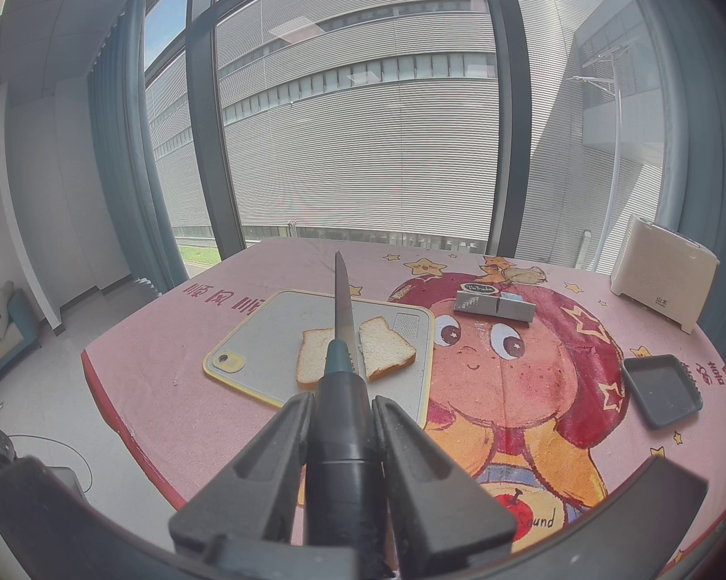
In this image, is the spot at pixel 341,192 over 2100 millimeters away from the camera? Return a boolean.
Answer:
false
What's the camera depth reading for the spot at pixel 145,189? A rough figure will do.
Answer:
Roughly 1108 millimeters.
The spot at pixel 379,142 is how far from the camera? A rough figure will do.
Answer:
Roughly 817 millimeters from the viewpoint.
